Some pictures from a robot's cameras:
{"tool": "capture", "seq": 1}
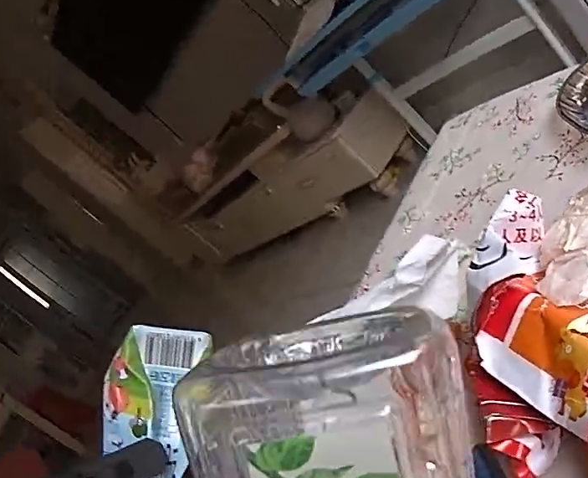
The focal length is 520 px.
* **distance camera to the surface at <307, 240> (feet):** 7.0
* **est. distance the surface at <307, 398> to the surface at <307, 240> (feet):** 6.7
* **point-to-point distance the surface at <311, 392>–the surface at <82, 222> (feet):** 16.7
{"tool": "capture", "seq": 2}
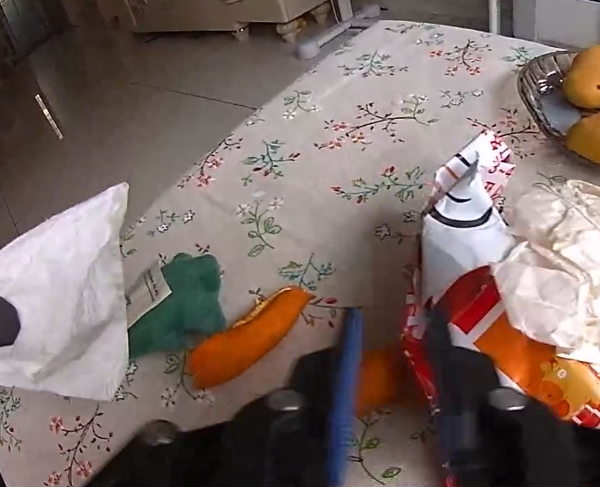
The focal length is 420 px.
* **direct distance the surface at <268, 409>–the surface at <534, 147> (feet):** 0.7
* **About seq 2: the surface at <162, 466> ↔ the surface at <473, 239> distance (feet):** 0.4
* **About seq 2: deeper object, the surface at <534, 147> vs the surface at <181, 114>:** surface at <181, 114>
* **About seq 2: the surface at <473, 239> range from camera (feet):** 0.4
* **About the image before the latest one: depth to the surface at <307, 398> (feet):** 0.3
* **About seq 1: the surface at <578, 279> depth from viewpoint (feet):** 0.6
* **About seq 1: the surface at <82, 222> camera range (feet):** 15.5
